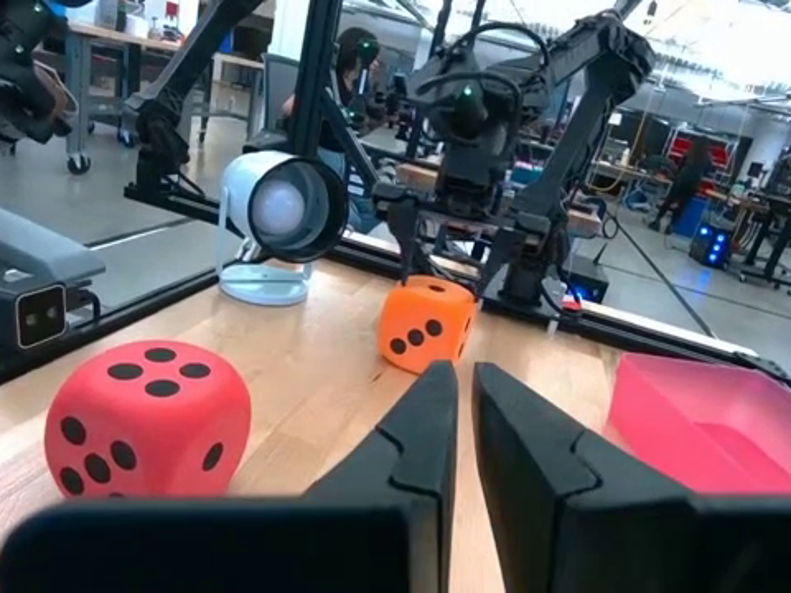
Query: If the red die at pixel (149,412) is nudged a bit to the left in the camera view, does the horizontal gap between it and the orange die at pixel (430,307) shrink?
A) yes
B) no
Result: B) no
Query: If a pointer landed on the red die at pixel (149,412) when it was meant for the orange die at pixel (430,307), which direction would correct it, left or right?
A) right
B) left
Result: A) right
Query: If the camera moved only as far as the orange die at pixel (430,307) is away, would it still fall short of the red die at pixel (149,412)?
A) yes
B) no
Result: B) no
